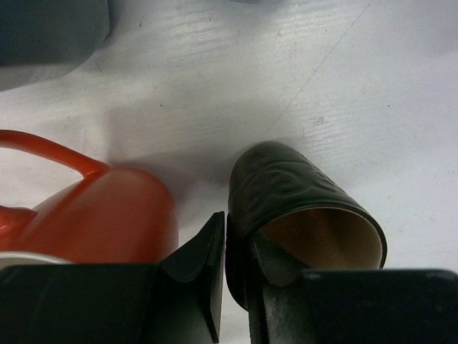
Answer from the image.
Give the lateral move that would center the gripper on the dark brown cup located at [282, 197]. Answer in a sentence.
The TCP must translate sideways to align with the dark brown cup located at [282, 197], by 21mm right.

How far do I need to slide sideways to line up with the orange mug located at [113, 216]? Answer in a sentence.
The left/right displacement of the orange mug located at [113, 216] relative to the tool tip is 51mm left.

